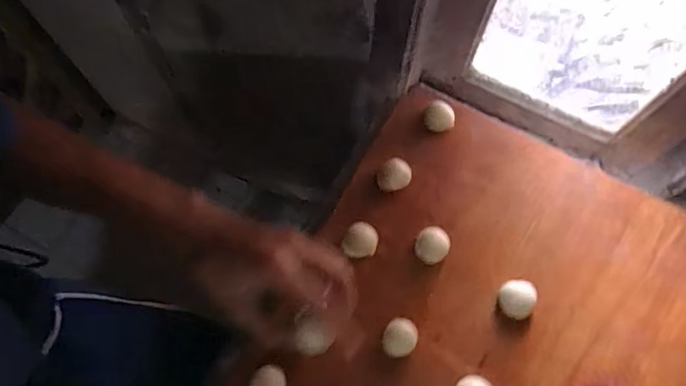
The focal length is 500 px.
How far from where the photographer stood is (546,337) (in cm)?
47.8

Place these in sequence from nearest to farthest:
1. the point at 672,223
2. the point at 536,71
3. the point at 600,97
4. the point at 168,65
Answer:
the point at 672,223
the point at 168,65
the point at 536,71
the point at 600,97

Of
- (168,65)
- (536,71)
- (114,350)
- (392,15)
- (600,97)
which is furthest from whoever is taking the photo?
(600,97)

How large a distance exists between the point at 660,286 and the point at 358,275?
0.984 ft

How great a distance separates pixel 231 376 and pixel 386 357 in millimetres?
148

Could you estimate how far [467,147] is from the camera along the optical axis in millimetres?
542

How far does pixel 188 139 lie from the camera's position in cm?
121.8

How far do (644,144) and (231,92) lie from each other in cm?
84.1

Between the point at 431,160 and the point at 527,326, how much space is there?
19.3 centimetres

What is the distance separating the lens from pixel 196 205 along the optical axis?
398mm

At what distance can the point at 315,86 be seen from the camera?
3.707 feet

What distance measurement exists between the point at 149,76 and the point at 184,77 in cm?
7.8

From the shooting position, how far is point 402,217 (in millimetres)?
526

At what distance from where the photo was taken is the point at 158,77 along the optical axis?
1.132 metres

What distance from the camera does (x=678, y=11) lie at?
1734mm

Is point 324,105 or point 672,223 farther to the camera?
point 324,105

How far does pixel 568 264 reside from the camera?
50.5cm

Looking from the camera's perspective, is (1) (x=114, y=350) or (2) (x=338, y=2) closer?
(1) (x=114, y=350)

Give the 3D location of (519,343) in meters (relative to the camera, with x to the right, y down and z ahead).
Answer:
(0.168, 0.143, 0.476)

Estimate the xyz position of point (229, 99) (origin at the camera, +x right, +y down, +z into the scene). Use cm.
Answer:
(-26.4, -21.6, 116.4)

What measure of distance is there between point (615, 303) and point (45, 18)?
1.113 metres

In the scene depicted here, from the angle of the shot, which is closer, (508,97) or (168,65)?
(508,97)

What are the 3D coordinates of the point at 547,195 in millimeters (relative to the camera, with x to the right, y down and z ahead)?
(216, 3, 530)
